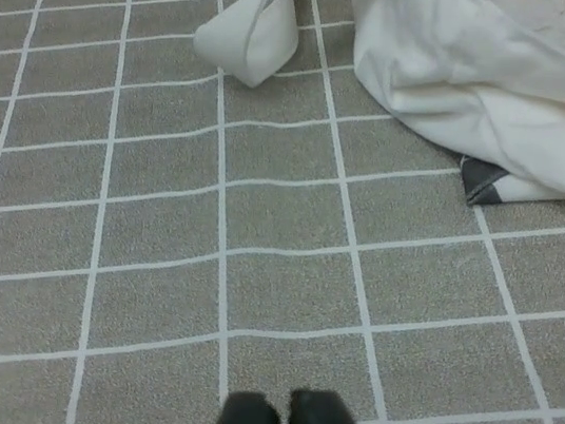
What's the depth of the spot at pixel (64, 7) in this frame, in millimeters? Roughly 484 mm.
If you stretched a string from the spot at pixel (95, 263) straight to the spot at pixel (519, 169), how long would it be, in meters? About 0.156 m.
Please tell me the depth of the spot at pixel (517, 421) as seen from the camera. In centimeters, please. The spot at pixel (517, 421) sits about 28.2 cm away.
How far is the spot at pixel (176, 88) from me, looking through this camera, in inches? Its depth is about 16.7 in.
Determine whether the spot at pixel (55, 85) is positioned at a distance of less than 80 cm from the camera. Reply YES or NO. YES
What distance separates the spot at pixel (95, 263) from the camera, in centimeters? It's 34.4 cm away.
